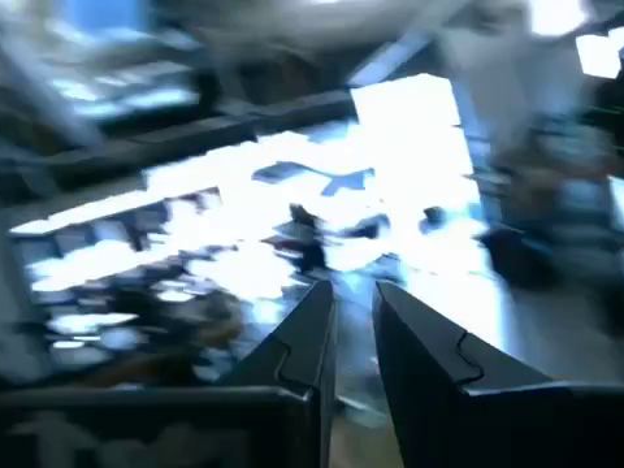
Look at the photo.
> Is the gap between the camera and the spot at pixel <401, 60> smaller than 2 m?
no
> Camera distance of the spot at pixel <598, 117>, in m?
2.71 m
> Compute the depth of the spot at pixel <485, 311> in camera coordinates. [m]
2.70 m
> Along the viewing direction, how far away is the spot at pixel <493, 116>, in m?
2.91 m
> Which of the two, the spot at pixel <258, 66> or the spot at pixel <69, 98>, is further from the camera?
the spot at pixel <258, 66>
